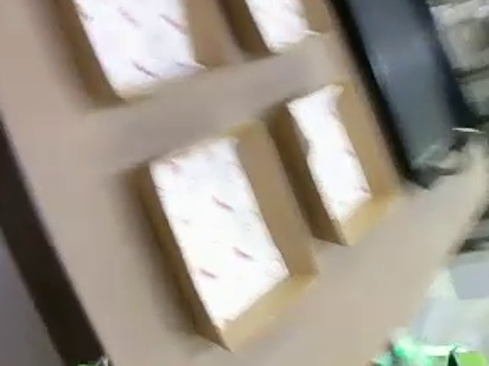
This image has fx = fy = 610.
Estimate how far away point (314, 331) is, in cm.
54.5
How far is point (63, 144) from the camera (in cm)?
38.9
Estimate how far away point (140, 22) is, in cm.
46.7
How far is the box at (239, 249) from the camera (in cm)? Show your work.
True span ≈ 15.5 cm
Edges: (196, 144), (270, 325)
Span in the image = √((270 − 196)² + (325 − 144)²) = 196 px
Depth = focal length × true span / span in the image = 610 × 15.5 / 196 = 48.2 cm
